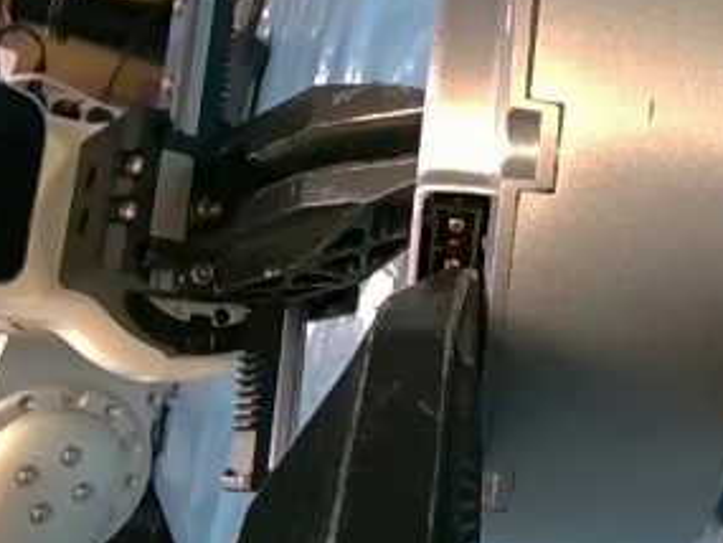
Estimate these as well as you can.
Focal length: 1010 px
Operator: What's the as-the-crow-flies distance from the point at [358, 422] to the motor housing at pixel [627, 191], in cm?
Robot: Roughly 3.3 cm.
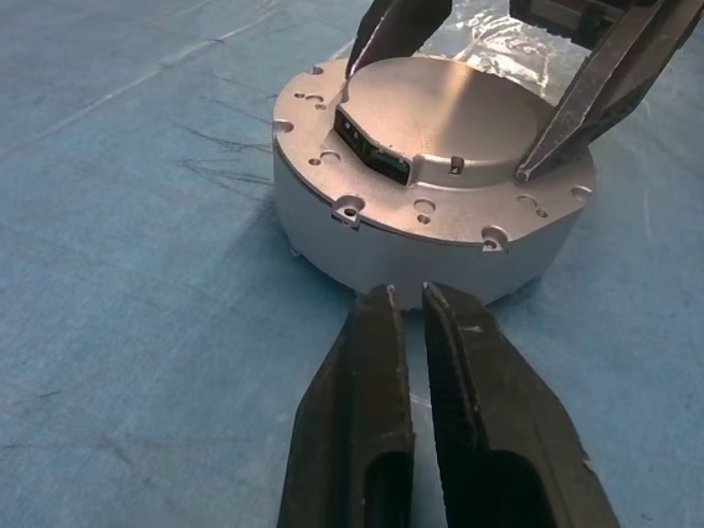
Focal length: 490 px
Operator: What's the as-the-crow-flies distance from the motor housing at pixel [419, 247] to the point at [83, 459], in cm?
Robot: Roughly 8.7 cm.
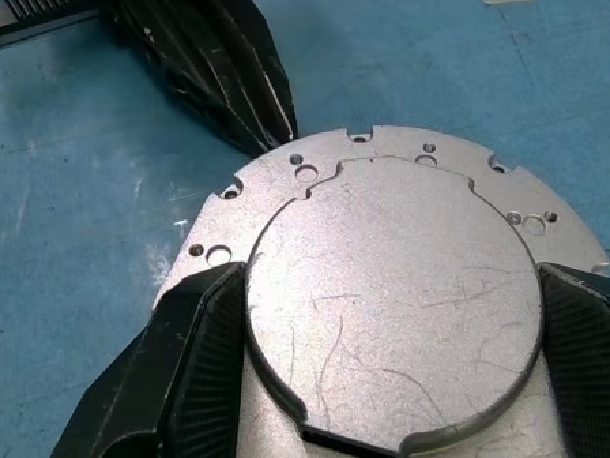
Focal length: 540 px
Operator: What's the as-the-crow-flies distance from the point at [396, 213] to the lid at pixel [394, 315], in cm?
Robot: Roughly 2.3 cm.
